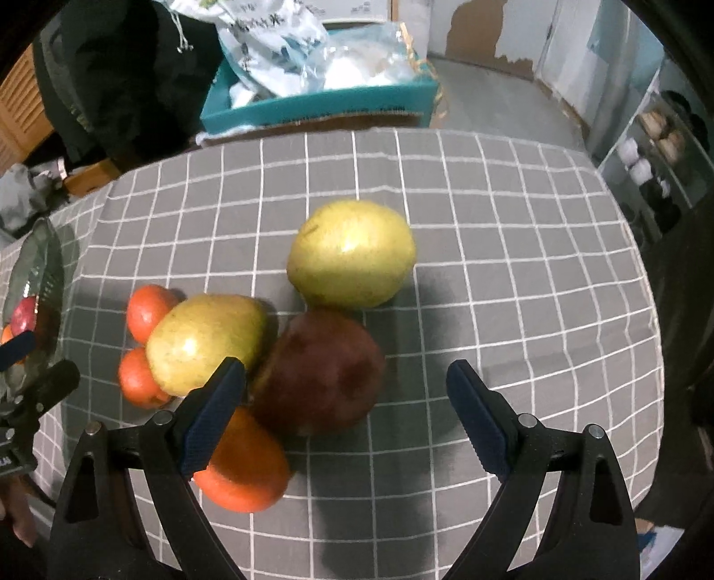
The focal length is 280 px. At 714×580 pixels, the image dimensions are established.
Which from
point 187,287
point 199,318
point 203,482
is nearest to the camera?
point 203,482

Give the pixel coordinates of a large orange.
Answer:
[246, 469]

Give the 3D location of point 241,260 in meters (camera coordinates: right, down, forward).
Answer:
(-0.082, -0.022, 0.206)

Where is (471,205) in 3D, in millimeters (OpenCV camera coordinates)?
(107, -72, 210)

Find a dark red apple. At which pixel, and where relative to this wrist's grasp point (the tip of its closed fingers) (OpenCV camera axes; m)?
(319,373), offset (-0.013, 0.001, -0.012)

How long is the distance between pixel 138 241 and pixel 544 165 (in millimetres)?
414

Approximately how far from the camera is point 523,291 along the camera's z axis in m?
0.185

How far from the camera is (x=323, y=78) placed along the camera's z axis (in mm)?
324

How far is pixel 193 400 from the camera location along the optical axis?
0.250 ft

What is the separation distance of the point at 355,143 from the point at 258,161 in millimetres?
87

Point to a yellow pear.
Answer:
(205, 341)

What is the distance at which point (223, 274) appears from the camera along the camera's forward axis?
0.203m

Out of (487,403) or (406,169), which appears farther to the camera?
(406,169)

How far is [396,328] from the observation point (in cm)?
18.6

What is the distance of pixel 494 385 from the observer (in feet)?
0.537

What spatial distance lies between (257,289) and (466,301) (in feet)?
0.508

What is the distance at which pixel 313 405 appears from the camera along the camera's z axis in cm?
11.6

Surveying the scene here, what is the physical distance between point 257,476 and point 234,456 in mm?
15

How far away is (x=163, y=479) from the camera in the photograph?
4.3 centimetres

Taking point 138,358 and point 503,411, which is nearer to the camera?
point 503,411
